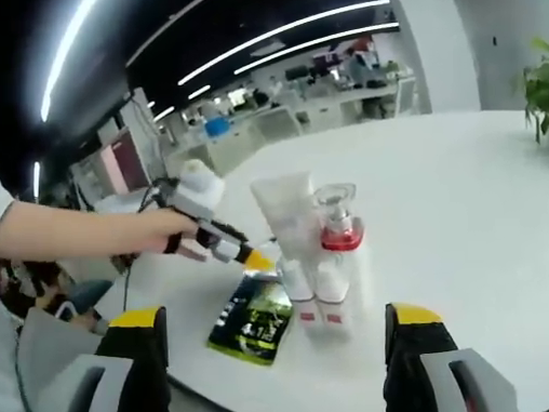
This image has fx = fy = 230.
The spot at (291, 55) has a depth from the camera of 380 centimeters.
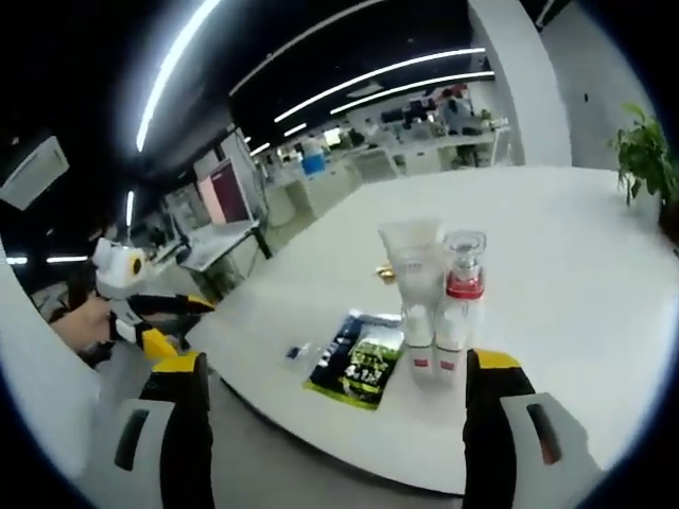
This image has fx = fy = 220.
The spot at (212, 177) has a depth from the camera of 72 centimeters.
